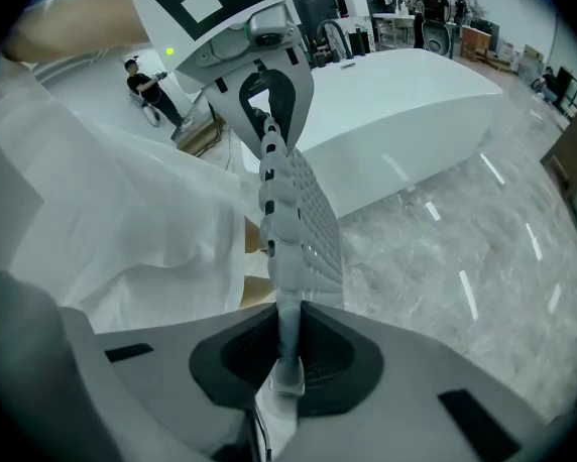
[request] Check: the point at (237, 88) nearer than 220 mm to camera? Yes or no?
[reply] Yes
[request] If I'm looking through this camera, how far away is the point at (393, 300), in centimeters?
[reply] 65.0 cm
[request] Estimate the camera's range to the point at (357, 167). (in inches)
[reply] 21.9 in
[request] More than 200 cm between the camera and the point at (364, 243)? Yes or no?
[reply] No
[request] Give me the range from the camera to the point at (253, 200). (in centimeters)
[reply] 125.6 cm
